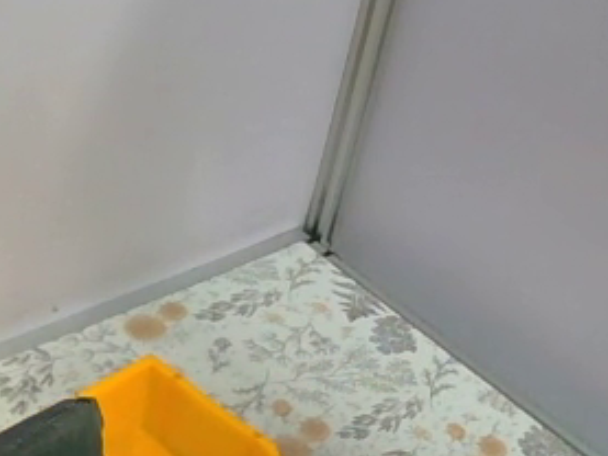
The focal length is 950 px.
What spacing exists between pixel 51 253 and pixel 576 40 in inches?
21.04

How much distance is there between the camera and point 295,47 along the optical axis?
3.269 feet

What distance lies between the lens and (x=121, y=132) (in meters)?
0.884

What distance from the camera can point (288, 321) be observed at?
101.1 cm

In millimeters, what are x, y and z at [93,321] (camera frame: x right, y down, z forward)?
(-207, 94, 953)

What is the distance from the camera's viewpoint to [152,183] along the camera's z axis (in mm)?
948

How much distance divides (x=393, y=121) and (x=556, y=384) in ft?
1.137

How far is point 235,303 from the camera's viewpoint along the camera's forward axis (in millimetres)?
1018

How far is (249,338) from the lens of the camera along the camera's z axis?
3.203ft

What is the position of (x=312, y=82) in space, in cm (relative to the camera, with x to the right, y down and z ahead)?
(1.2, -15.8, 105.1)

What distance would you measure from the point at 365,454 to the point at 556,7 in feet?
1.523

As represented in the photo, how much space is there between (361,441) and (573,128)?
0.371 m

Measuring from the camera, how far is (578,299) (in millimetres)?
968

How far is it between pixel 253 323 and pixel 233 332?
2.8cm

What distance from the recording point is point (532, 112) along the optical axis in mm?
950

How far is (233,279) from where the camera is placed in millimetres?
1050

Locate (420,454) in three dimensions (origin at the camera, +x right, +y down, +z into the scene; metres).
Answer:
(0.112, 0.217, 0.882)

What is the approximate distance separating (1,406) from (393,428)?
36.0 centimetres
